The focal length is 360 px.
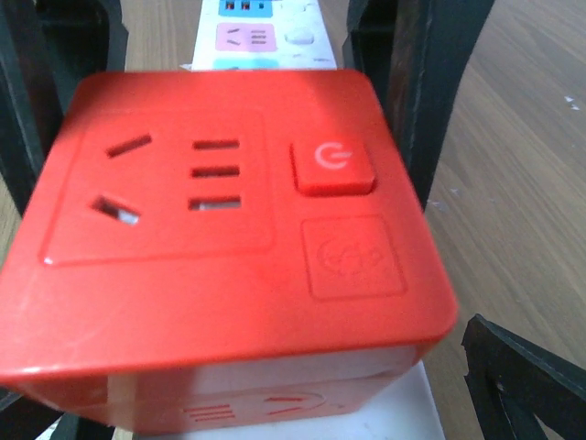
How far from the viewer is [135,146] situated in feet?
0.199

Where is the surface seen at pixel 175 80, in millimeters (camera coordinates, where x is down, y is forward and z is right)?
(-27, 69, -23)

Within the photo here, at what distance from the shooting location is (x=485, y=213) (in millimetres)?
175

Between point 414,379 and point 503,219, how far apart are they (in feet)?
0.369

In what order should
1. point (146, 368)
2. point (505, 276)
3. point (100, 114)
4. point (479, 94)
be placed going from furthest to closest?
1. point (479, 94)
2. point (505, 276)
3. point (100, 114)
4. point (146, 368)

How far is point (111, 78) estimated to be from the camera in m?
0.068

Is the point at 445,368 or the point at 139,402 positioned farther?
the point at 445,368

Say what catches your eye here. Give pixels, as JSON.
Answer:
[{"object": "pastel squares", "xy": [248, 38]}]

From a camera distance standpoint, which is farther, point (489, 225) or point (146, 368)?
point (489, 225)

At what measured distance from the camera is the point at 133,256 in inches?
1.85

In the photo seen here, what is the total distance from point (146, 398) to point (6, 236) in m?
0.145

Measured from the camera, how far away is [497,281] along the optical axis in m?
0.151

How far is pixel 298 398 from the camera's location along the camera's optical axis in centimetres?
6.3

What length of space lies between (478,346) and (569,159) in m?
0.174

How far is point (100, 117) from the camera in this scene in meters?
0.062

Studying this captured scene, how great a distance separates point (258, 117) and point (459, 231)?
5.27 inches

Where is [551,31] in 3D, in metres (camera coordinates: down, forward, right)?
(-0.162, 0.303, 0.220)

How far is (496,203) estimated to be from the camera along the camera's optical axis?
17.9 cm
